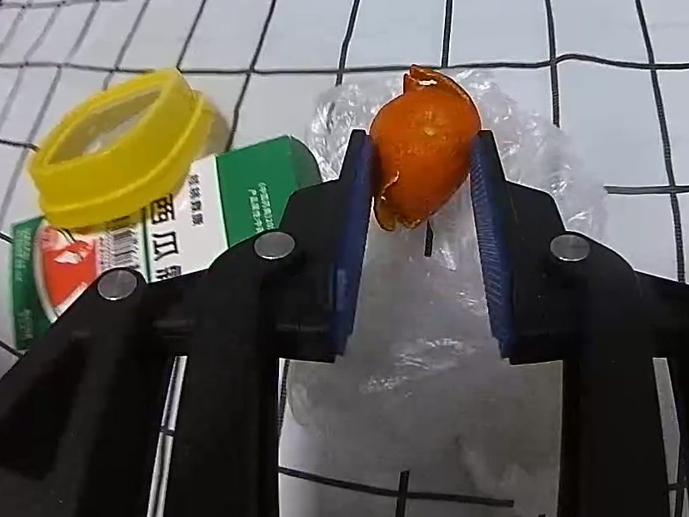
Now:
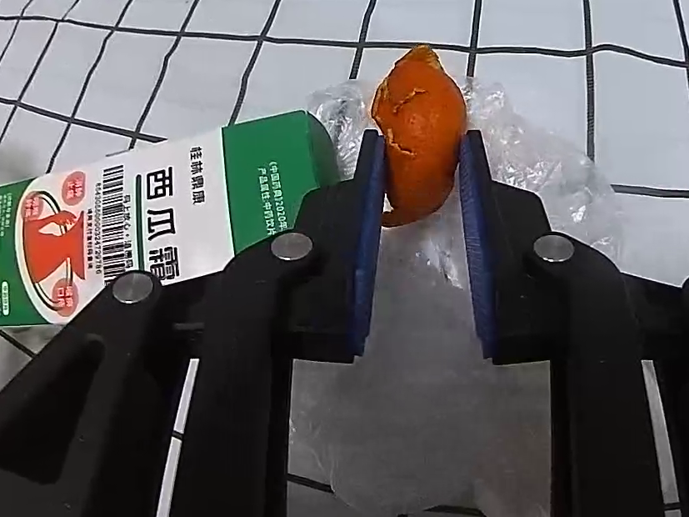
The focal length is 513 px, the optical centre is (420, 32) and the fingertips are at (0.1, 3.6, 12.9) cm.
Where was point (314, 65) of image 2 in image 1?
[299, 93]
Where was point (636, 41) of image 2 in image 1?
[599, 48]
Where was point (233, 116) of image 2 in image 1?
[228, 145]
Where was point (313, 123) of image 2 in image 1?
[297, 146]
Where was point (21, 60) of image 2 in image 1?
[27, 105]
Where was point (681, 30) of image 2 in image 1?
[644, 33]
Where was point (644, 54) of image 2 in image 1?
[607, 60]
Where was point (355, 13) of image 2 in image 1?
[334, 42]
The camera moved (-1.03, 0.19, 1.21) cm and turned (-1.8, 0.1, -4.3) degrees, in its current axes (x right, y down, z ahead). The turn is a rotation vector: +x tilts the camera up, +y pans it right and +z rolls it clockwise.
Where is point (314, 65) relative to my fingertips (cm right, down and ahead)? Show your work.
Same point in image 1: (299, 93)
Lens distortion: too large to triangulate
Estimated depth ~ 17.5 cm
Right of the camera = (x - centre x) * depth / focal length = (314 - 420) * 17.5 / 513 = -3.6 cm
Down from the camera = (y - centre y) * depth / focal length = (65 - 32) * 17.5 / 513 = 1.1 cm
Offset = (right, down, depth) - fingertips = (-3.6, 1.1, 17.5) - (0.1, 3.6, 12.9) = (-3.7, -2.5, 4.6) cm
Between the fingers? no
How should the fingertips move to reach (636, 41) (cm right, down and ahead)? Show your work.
Same point in image 1: (599, 48)
Lens distortion: too large to triangulate
Estimated depth ~ 16.5 cm
Right of the camera ~ 7.4 cm
Down from the camera ~ 0.3 cm
Offset = (right, down, depth) - fingertips = (7.4, 0.3, 16.5) - (0.1, 3.6, 12.9) = (7.3, -3.3, 3.6) cm
Between the fingers? no
